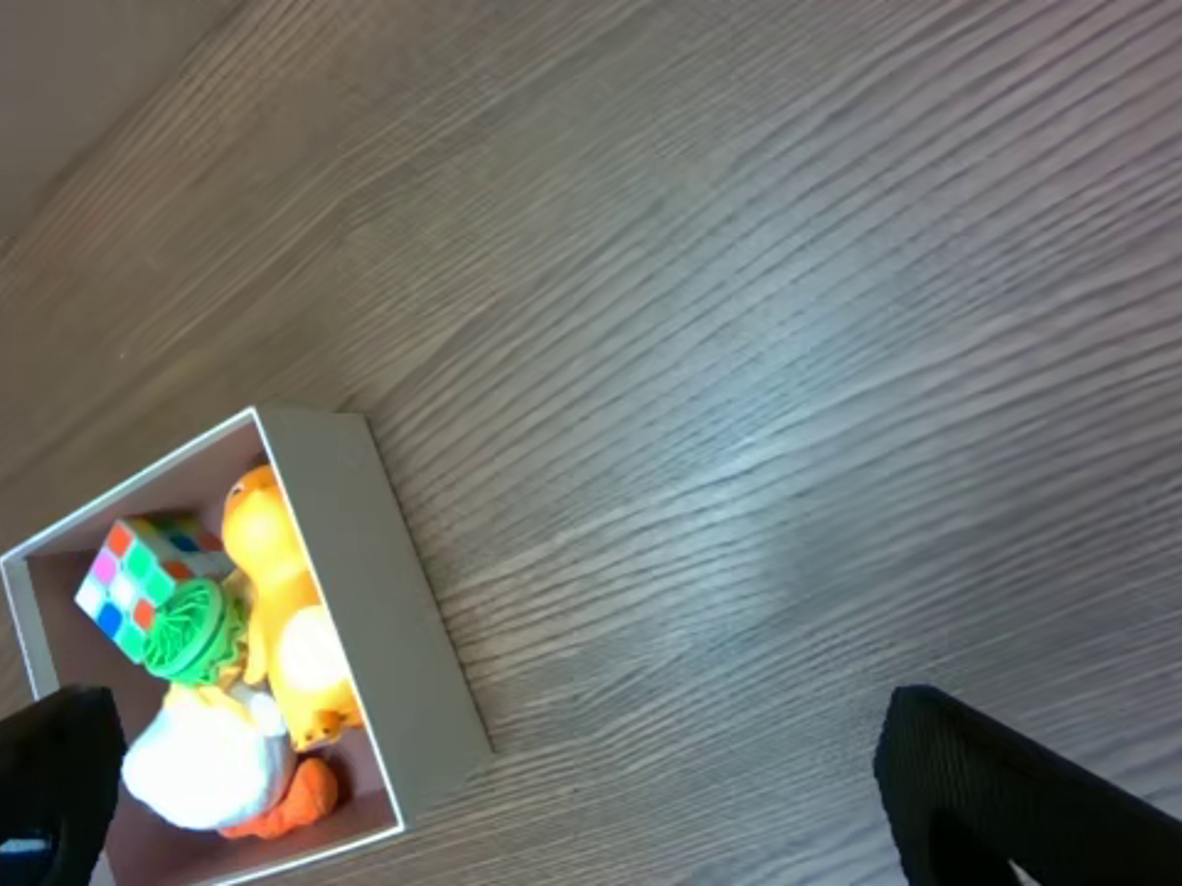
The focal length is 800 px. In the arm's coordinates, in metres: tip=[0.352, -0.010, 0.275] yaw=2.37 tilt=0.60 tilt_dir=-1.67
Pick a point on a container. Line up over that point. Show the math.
Container: pixel (422, 643)
Going straight down, the gripper lands at: (741, 535)
Gap right in the image ≈ -0.147 m
Gap up in the image ≈ -0.057 m
Image right, in the arm's axes = (cos(yaw), sin(yaw)) = (cos(2.37), sin(2.37)) = (-0.717, 0.697)
Image up, in the arm's axes = (-sin(yaw), cos(yaw)) = (-0.697, -0.717)
Move = gap right * image right + gap up * image up = -0.147 * (-0.717, 0.697) + (-0.057) * (-0.697, -0.717) = (0.145, -0.062) m
Target = tip + move = (0.352, -0.010) + (0.145, -0.062) = (0.497, -0.072) m
Length of the move = sqrt(0.145^2 + (-0.062)^2) = 0.158 m
Lined up before the move (within 0.02 m)? 0.158 >= 0.02, so no
